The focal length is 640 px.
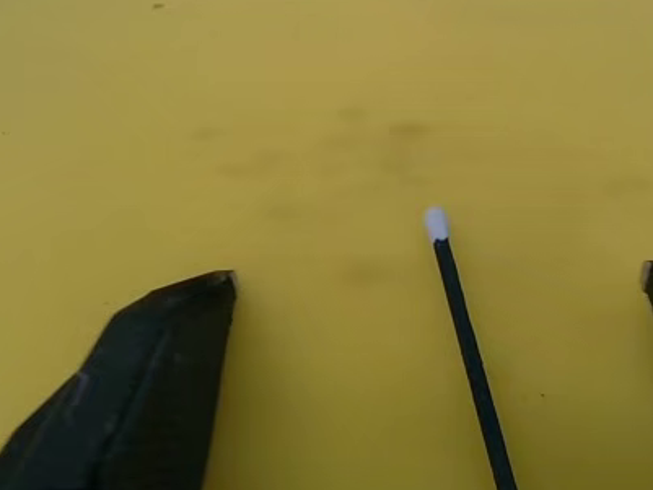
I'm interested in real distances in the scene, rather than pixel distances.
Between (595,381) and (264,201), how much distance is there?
0.061 m

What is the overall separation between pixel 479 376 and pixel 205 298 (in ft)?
0.134

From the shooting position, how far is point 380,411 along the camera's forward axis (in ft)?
0.294

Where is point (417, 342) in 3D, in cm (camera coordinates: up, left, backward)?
(-1.5, -1.4, -9.5)

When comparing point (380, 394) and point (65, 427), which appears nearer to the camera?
point (65, 427)

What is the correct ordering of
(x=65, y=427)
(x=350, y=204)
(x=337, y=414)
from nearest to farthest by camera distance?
1. (x=65, y=427)
2. (x=337, y=414)
3. (x=350, y=204)

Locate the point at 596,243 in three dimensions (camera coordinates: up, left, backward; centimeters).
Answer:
(0.0, -4.6, -10.4)

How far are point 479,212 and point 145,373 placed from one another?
0.207ft

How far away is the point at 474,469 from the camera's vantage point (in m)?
0.084

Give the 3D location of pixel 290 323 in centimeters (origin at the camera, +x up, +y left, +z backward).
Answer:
(-1.2, 0.5, -9.9)

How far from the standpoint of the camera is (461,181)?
11.4cm

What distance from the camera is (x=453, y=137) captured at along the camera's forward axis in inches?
4.78

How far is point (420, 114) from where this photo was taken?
126 mm

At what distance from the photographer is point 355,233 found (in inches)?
4.24

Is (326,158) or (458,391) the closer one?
(458,391)

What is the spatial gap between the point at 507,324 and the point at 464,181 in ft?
0.098

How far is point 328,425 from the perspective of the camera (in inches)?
3.49

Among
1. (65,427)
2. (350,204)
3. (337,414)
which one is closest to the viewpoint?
(65,427)

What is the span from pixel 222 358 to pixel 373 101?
0.202ft

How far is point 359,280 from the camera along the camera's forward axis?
0.336 ft

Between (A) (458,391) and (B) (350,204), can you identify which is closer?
(A) (458,391)

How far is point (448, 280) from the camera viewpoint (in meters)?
0.101

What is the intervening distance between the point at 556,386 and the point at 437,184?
0.136ft
